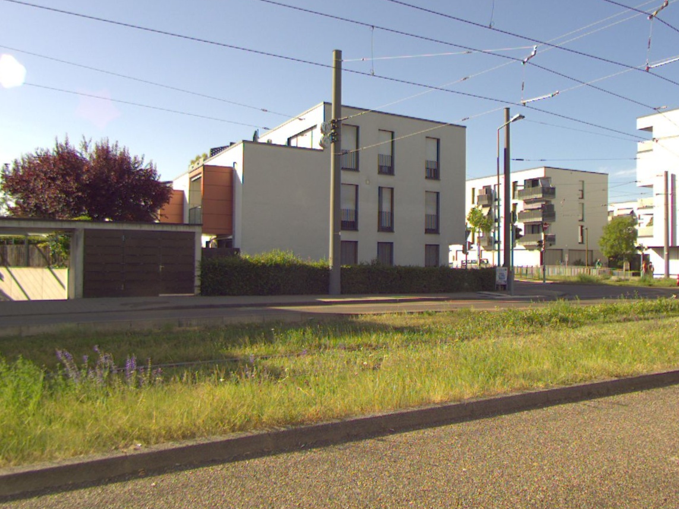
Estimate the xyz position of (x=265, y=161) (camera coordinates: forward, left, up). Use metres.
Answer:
(27.53, 3.47, 4.23)

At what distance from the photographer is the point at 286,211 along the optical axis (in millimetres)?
28040

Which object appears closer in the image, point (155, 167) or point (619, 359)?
point (619, 359)

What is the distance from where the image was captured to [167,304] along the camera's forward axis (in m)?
18.5

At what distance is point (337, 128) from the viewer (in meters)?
24.5

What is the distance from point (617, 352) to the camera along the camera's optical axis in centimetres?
776

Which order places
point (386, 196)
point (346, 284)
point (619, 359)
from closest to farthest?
point (619, 359) → point (346, 284) → point (386, 196)

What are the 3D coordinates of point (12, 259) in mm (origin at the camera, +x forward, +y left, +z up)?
(28017, 15537, -245)

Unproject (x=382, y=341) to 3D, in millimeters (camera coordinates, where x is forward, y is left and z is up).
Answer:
(10283, -752, -1468)

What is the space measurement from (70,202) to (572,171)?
220 ft

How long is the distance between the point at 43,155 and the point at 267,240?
11.5 metres

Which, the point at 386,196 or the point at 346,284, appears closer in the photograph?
the point at 346,284

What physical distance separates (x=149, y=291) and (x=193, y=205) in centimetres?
798

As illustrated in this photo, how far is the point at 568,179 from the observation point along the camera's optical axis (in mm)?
76902

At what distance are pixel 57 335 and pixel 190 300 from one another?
27.2 feet

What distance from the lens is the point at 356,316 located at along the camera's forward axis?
13661 mm

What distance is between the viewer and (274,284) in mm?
23492

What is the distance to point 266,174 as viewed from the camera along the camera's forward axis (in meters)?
27.5

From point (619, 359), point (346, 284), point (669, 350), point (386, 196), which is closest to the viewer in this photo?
point (619, 359)

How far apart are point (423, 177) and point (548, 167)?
4885cm

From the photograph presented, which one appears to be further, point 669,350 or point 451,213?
point 451,213

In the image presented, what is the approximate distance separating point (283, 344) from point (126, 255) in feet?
43.2

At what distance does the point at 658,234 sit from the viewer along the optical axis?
195 ft
